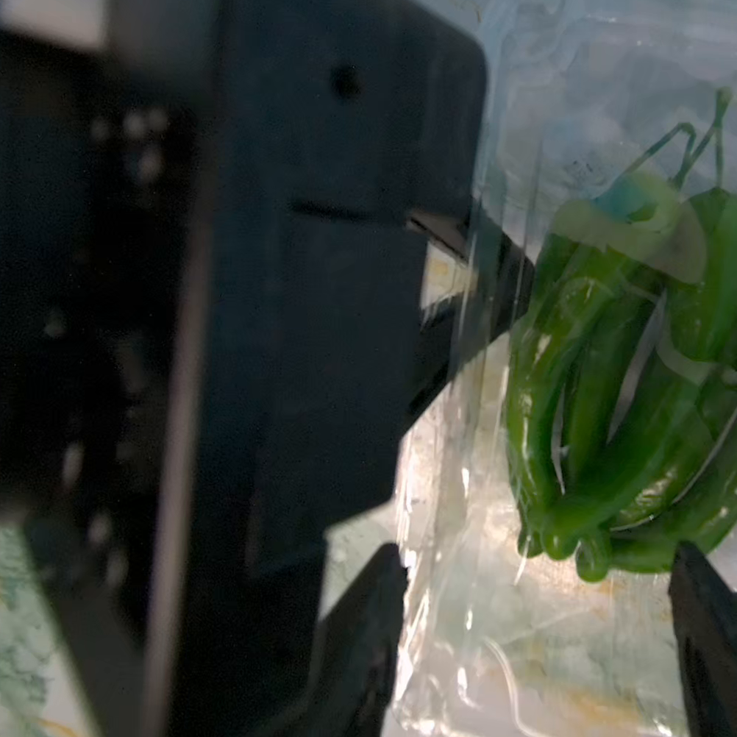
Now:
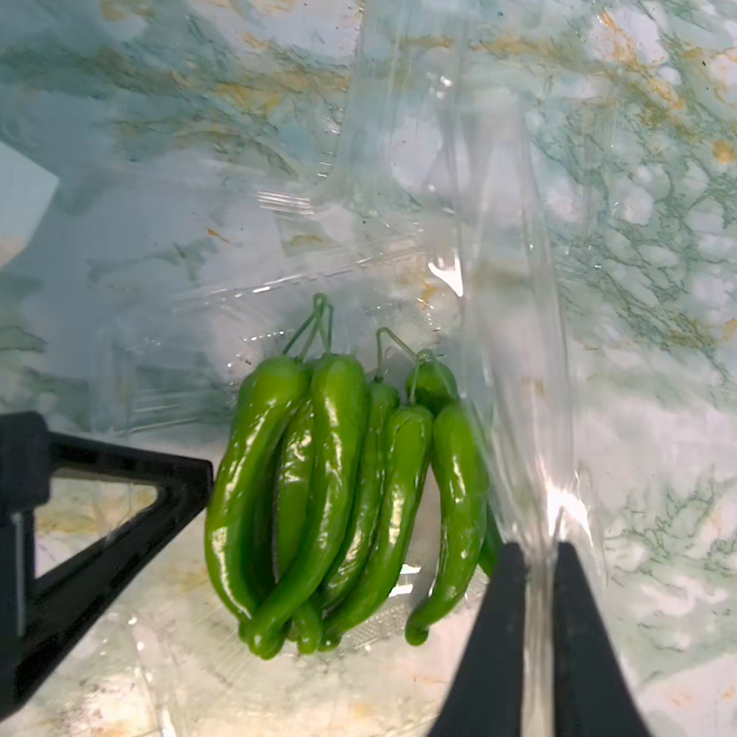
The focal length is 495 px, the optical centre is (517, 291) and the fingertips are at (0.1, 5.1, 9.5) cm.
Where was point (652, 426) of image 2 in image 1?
out of view
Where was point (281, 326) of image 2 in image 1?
[640, 114]
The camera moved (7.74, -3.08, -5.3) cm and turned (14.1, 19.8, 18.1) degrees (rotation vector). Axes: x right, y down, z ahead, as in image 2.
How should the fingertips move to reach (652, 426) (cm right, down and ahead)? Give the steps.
Same point in image 1: out of view, so can't triangulate
Depth: about 27.1 cm
Right of the camera: about 7.4 cm
Down from the camera: about 6.9 cm
From the fingertips = (right, down, depth) - fingertips = (7.4, 6.9, 27.1) - (0.1, 5.1, 9.5) = (7.3, 1.8, 17.6) cm
Is that point where the fingertips would close? no
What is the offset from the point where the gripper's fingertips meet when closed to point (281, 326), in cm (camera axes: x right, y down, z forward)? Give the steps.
Same point in image 1: (640, 114)
Lens distortion: small
Without the rotation = (640, 114) rotated by (-14.1, -19.8, -18.1) degrees = (428, 242)
Shift in x = 428 - 281 = 147 px
Pixels from centre = 428 - 517 = -89 px
Depth = (focal length * move right - pixels from centre * move ahead) / shift = (495 * 7.74 - (-89) * (-5.3)) / 147 = (3831.3 - 471.7) / 147 = 3359.6 / 147 = 22.9 cm
Right of the camera = (x - centre x) * depth / focal length = (281 - 517) * 22.9 / 495 = -10.9 cm
Down from the camera = (y - centre y) * depth / focal length = (326 - 291) * 22.9 / 495 = 1.6 cm
From the fingertips = (right, down, depth) - fingertips = (-10.9, 1.6, 22.9) - (0.1, 5.1, 9.5) = (-11.0, -3.5, 13.4) cm
Is that point where the fingertips would close? no
